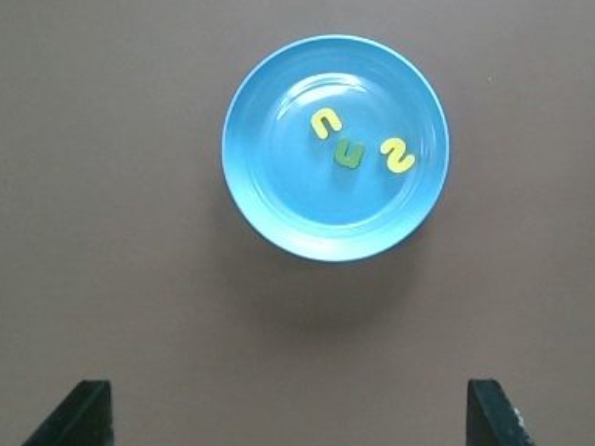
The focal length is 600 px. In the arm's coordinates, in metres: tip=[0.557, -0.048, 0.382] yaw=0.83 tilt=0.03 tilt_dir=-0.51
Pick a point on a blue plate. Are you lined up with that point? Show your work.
Blue plate: at (336, 182)
Where the gripper would land: (315, 184)
Offset right in the picture ≈ 0.018 m
Offset up in the picture ≈ 0.002 m
Picture right, in the arm's axes = (cos(yaw), sin(yaw)) = (cos(0.83), sin(0.83)) = (0.675, 0.738)
Picture up, in the arm's axes = (-sin(yaw), cos(yaw)) = (-0.738, 0.675)
Move = offset right × picture right + offset up × picture up = 0.018 × (0.675, 0.738) + 0.002 × (-0.738, 0.675) = (0.011, 0.015) m
New position = tip + move = (0.557, -0.048) + (0.011, 0.015) = (0.568, -0.033) m
Length of the move = √(0.011² + 0.015²) = 0.019 m
Lined up (within 0.02 m)? 0.019 < 0.02, so yes
